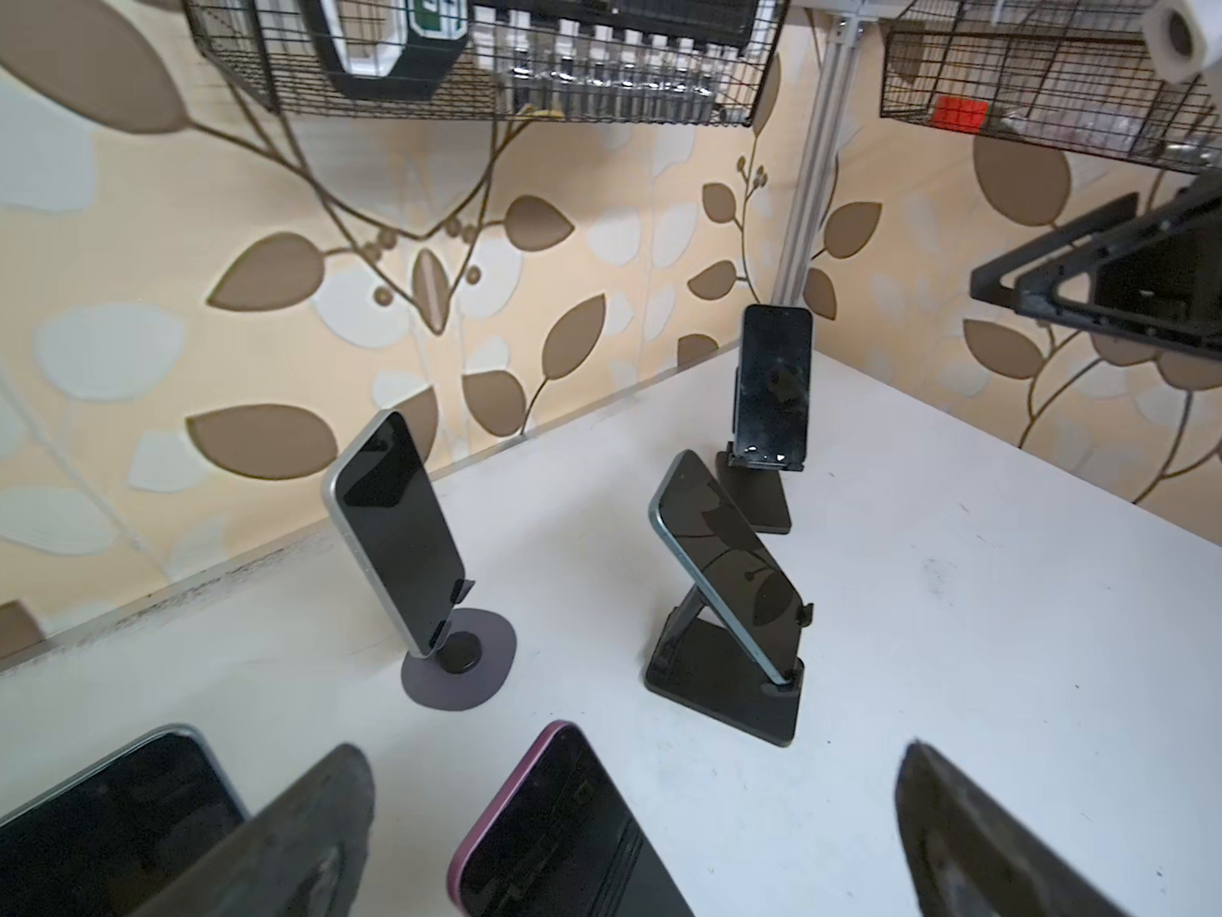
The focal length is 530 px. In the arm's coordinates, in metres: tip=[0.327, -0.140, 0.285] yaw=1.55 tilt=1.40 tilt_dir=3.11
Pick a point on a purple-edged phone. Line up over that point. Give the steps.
Purple-edged phone: at (563, 836)
Going straight down, the gripper lands: below the image
Offset right in the image: about -0.023 m
Offset up in the image: about 0.047 m
Image right, in the arm's axes = (cos(yaw), sin(yaw)) = (cos(1.55), sin(1.55)) = (0.021, 1.000)
Image up, in the arm's axes = (-sin(yaw), cos(yaw)) = (-1.000, 0.021)
Move = offset right * image right + offset up * image up = -0.023 * (0.021, 1.000) + 0.047 * (-1.000, 0.021) = (-0.047, -0.022) m
Target = tip + move = (0.327, -0.140) + (-0.047, -0.022) = (0.280, -0.162) m
Length of the move = sqrt((-0.047)^2 + (-0.022)^2) = 0.052 m
Lined up already (within 0.02 m)? 0.052 >= 0.02, so no
